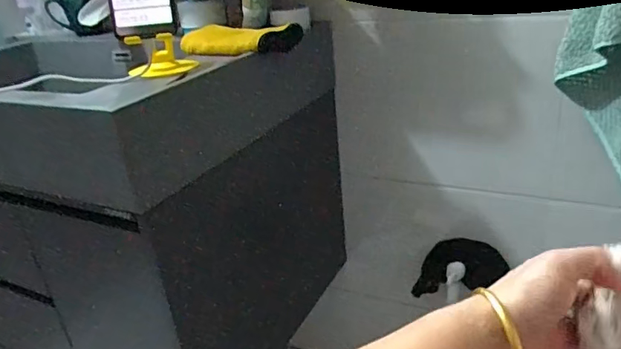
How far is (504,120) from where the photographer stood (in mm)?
810

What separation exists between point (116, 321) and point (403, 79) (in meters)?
0.999

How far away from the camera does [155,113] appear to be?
56.4cm

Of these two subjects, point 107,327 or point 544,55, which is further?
point 107,327

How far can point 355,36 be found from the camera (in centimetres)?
87.4

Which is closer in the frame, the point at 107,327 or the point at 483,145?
the point at 483,145

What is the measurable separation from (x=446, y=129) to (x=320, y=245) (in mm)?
332

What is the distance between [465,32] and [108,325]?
1.132m

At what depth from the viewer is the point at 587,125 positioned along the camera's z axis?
2.338 ft

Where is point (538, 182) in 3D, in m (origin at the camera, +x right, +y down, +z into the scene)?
(0.376, 0.013, 0.799)

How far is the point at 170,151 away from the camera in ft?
1.999

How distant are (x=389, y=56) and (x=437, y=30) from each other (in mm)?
95

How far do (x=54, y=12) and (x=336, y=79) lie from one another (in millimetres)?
721

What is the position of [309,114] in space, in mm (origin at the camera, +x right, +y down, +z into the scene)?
(-2, -107, 869)

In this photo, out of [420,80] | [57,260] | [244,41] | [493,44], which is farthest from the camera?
[57,260]

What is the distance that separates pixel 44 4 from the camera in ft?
3.702

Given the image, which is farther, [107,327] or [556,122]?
[107,327]

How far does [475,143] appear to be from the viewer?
848mm

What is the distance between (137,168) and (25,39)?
0.748m

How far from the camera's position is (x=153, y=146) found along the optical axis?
0.575 meters

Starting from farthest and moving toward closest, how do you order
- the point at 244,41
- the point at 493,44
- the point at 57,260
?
the point at 57,260
the point at 493,44
the point at 244,41

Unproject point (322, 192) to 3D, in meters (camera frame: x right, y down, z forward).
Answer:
(0.024, 0.036, 0.952)

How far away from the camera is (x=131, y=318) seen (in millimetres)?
1340
